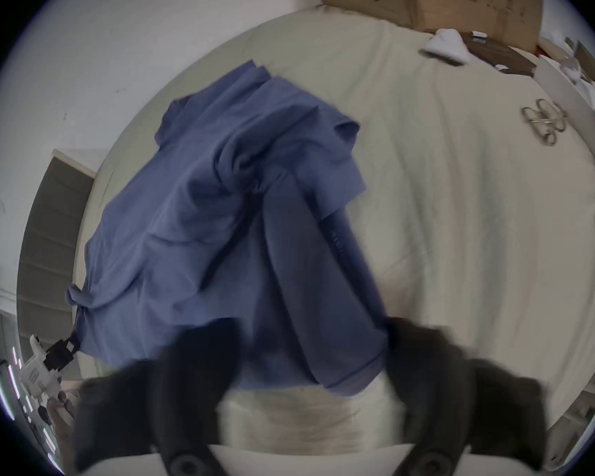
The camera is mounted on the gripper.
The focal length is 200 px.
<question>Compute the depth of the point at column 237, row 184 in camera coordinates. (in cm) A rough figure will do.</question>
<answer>Roughly 14 cm</answer>
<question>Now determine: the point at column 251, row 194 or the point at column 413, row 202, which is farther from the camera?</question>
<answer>The point at column 251, row 194</answer>
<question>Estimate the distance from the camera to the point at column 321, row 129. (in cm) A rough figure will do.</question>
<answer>Roughly 14 cm</answer>
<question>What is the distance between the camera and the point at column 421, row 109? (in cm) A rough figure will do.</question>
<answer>Roughly 13 cm</answer>
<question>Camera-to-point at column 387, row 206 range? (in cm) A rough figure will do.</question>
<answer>Roughly 11 cm</answer>
